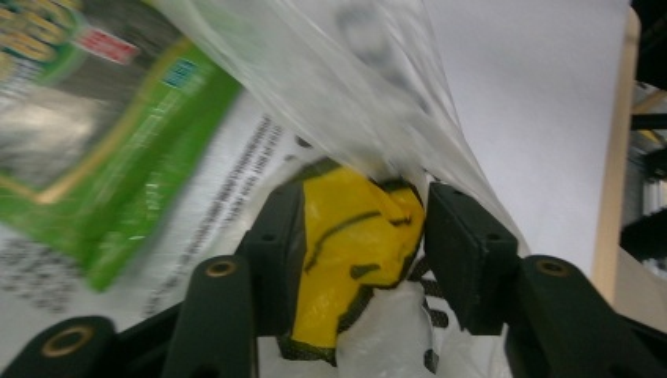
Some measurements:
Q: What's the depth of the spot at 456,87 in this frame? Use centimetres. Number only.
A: 18.1
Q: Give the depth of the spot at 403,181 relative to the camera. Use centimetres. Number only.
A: 12.8
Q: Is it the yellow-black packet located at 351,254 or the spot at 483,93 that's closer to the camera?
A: yellow-black packet located at 351,254
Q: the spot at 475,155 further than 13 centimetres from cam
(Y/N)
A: Y
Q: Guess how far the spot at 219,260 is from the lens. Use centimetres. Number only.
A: 7.0
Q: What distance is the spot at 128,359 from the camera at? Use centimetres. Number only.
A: 6.0
